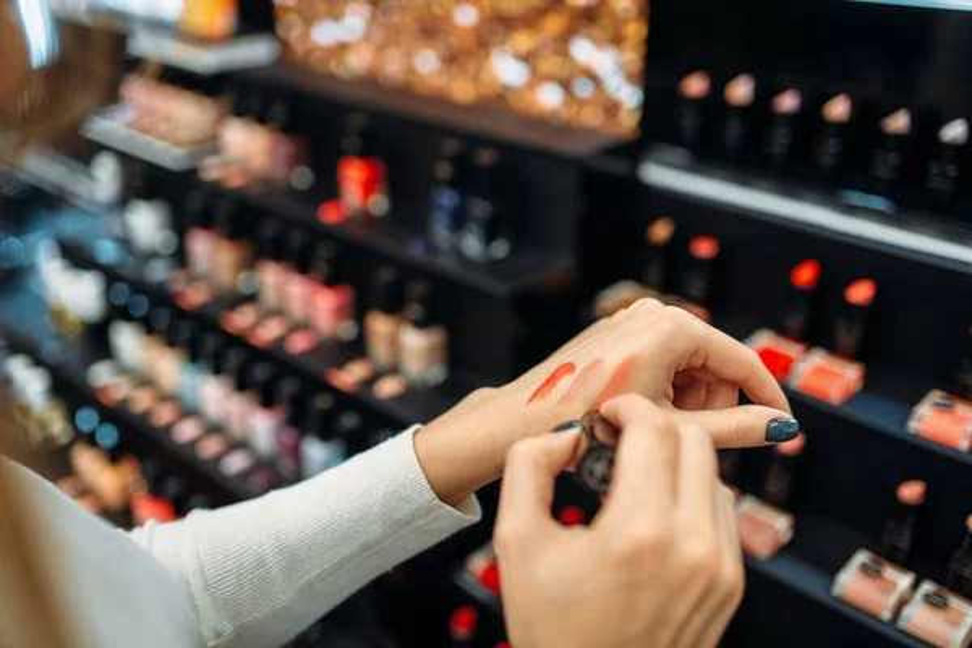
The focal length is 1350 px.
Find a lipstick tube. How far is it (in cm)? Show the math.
Position in the image: (801, 298)
Opposite edges: (791, 337), (809, 260)
Size in the image = √((809 − 791)² + (337 − 260)²) = 79 px
True size ≈ 6.5 cm
Depth = focal length × true size ÷ size in the image = 1350 × 6.5 ÷ 79 = 111.1 cm
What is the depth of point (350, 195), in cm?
145.4
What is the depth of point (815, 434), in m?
1.115
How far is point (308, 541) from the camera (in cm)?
87.5
